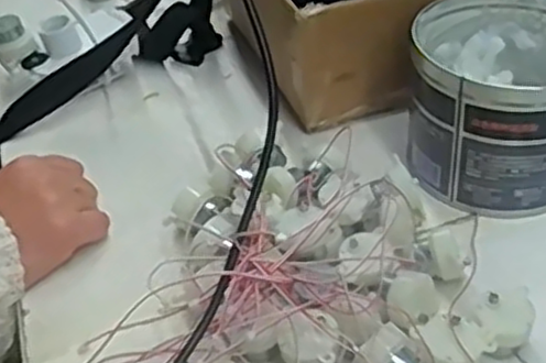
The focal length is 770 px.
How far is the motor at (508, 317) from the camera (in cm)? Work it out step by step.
Opposite edges: (504, 291), (504, 356)
True size ≈ 3.6 cm
Size in pixels = 356 − 291 = 65 px
Distance from the camera = focal length × true size / size in pixels = 770 × 3.6 / 65 = 42.6 cm
